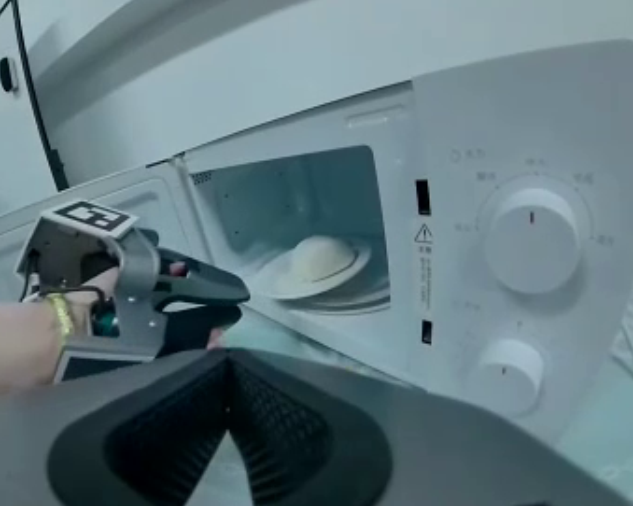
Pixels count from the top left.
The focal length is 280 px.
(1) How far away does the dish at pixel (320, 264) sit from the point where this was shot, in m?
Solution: 0.367 metres
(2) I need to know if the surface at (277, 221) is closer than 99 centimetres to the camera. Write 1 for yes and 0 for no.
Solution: 1
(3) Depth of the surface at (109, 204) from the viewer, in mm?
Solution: 297 millimetres
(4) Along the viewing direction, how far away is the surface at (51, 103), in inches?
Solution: 29.6 inches
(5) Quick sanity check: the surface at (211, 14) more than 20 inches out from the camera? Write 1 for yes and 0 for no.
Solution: 1
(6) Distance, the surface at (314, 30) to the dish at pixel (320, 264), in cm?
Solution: 64.2 centimetres
